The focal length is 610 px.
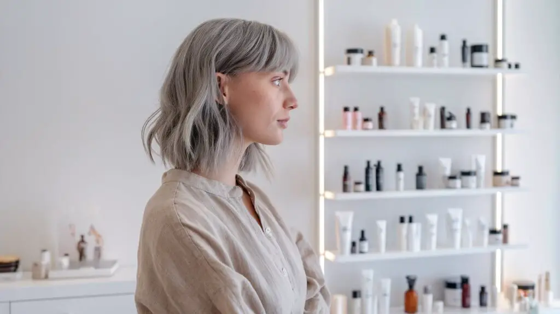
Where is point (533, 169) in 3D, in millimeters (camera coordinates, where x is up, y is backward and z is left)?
(-63, -2980, -1236)

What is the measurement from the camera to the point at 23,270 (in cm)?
238

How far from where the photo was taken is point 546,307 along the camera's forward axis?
2830 millimetres

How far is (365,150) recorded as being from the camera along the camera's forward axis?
274cm

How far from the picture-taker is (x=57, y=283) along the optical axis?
2166 mm

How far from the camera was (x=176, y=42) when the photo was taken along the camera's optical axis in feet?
8.22

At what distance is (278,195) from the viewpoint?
264 centimetres

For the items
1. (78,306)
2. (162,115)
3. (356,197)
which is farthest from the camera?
(356,197)

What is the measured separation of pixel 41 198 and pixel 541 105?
7.60 ft

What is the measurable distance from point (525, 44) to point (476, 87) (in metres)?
0.34

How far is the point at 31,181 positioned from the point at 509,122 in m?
2.07

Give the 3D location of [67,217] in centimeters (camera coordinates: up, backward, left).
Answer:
(-23, -237, 82)

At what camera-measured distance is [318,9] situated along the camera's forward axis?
2.64 metres

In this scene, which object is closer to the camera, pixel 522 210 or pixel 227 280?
pixel 227 280

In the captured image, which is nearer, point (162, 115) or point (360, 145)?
point (162, 115)

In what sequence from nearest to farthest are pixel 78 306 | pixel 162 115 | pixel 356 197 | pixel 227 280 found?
pixel 227 280 < pixel 162 115 < pixel 78 306 < pixel 356 197

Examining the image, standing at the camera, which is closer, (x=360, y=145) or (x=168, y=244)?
(x=168, y=244)

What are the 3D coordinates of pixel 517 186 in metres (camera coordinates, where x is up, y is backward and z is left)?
(-0.14, -2.80, -1.09)

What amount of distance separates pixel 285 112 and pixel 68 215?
1454mm

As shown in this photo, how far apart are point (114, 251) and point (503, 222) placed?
5.96 feet

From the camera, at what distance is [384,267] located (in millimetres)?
2812

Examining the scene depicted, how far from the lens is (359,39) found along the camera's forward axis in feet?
8.89

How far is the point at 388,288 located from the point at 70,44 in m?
1.67
